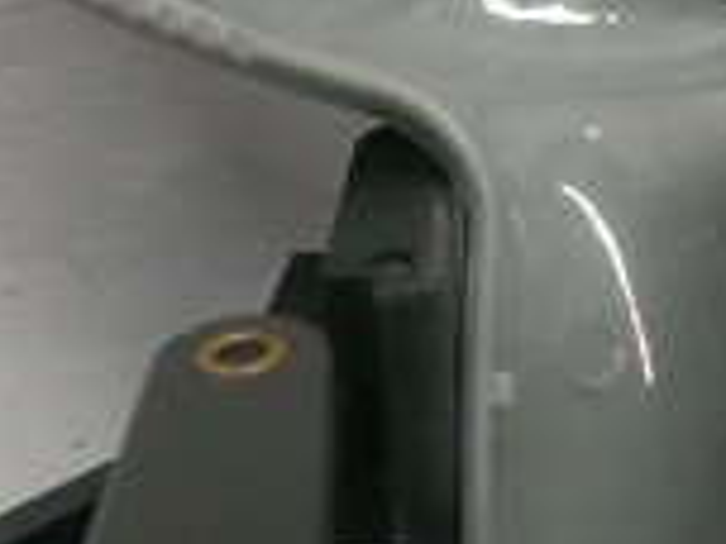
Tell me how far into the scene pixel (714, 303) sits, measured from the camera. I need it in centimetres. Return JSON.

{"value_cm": 9}

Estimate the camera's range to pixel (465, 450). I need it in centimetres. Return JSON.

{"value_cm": 8}

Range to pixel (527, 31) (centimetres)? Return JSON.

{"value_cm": 11}

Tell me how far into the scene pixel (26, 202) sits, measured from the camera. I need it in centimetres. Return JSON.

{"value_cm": 15}

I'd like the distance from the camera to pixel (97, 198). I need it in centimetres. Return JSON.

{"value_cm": 15}

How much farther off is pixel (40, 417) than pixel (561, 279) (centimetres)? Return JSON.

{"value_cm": 4}

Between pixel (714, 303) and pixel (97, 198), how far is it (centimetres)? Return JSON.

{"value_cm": 9}

